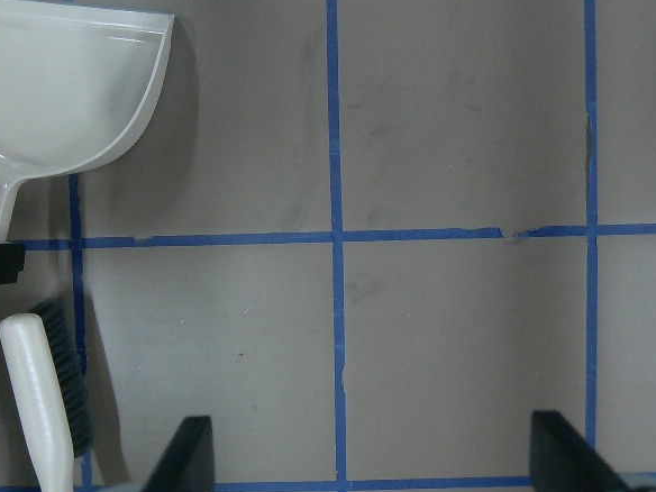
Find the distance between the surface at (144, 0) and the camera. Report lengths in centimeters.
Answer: 47.2
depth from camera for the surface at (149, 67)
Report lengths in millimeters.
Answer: 475
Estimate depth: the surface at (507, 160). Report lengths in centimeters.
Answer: 47.9
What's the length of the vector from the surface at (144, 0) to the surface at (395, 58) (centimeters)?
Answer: 23.5
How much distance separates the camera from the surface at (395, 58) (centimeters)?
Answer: 47.3
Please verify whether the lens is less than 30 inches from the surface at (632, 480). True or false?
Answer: True.
